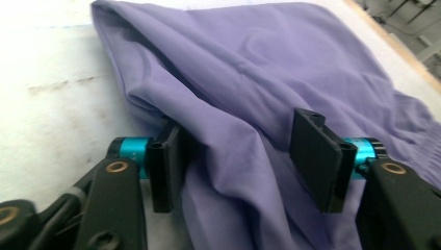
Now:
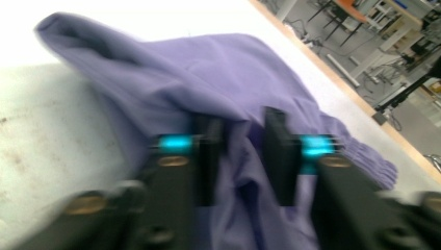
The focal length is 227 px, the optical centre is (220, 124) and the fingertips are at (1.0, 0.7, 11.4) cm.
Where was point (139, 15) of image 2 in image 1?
out of view
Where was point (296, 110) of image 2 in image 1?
[366, 88]
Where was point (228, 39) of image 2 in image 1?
[291, 8]
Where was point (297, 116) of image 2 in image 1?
[368, 93]
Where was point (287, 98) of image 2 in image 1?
[355, 74]
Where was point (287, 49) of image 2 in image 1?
[354, 21]
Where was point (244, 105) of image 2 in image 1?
[307, 78]
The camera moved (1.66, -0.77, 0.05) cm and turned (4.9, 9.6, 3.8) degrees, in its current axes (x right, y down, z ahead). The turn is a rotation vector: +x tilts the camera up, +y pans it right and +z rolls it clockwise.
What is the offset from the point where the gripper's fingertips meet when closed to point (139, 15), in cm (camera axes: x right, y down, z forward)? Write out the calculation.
Match in image 1: out of view, so can't triangulate
Depth ~ 20.7 cm
Right of the camera ~ -7.4 cm
Down from the camera ~ -10.1 cm
Offset = (right, down, depth) - fingertips = (-7.4, -10.1, 20.7) - (1.0, 0.7, 11.4) = (-8.4, -10.8, 9.3) cm
Would closing now pinch that exact spot? no
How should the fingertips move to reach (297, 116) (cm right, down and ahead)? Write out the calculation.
Match in image 1: (368, 93)
Lens distortion: small
Without the rotation = (368, 93) rotated by (-4.9, -9.6, -3.8) degrees = (316, 107)
Parallax in x = 316 - 297 = 19 px
Pixels from centre = 316 - 220 = 96 px
Depth = (focal length * move right - pixels from centre * move ahead) / parallax = (227 * 1.66 - 96 * 0.05) / 19 = (376.82 - 4.8) / 19 = 372.02 / 19 = 19.6 cm
Right of the camera = (x - centre x) * depth / focal length = (297 - 220) * 19.6 / 227 = 6.6 cm
Down from the camera = (y - centre y) * depth / focal length = (116 - 124) * 19.6 / 227 = -0.7 cm
Offset = (right, down, depth) - fingertips = (6.6, -0.7, 19.6) - (1.0, 0.7, 11.4) = (5.6, -1.4, 8.2) cm
Would closing now pinch that exact spot? no
